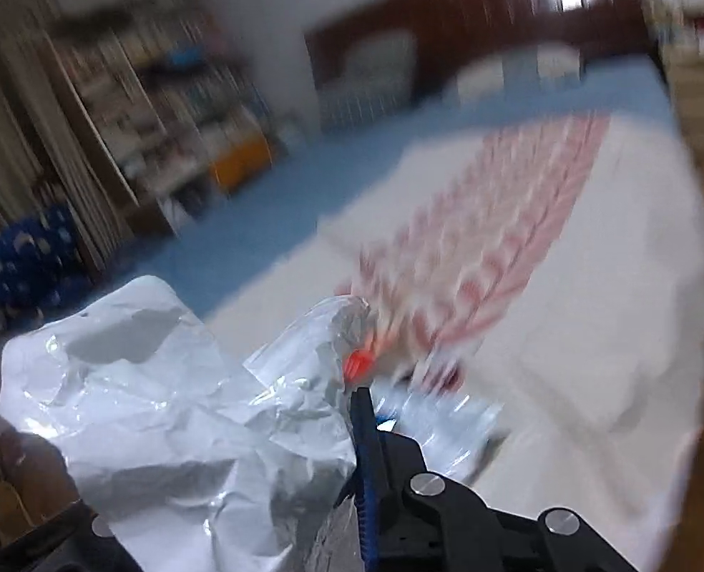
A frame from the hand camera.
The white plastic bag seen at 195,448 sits 6.6 centimeters from the camera.
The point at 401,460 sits 9.1 centimeters from the camera.
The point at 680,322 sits 35.5 centimeters from the camera.
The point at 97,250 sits 219.0 centimeters from the camera.
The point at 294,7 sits 228.3 centimeters from the camera.
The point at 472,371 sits 40.2 centimeters from the camera.
